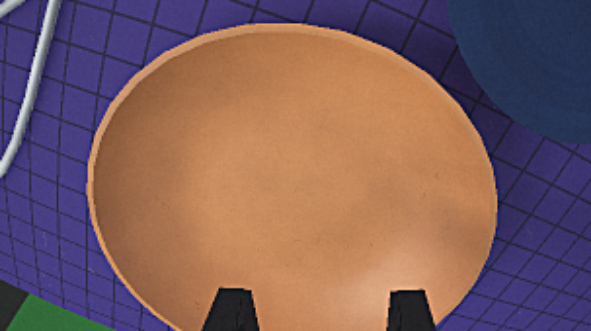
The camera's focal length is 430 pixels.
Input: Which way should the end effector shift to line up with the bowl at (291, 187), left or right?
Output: left
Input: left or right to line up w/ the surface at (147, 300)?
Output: left
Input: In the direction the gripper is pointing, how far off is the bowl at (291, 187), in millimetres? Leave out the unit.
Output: 80
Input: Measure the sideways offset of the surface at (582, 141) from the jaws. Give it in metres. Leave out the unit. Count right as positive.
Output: 0.115
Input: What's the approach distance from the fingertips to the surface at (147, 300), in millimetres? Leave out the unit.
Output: 49
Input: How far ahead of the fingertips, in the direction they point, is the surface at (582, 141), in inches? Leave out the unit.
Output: 2.6
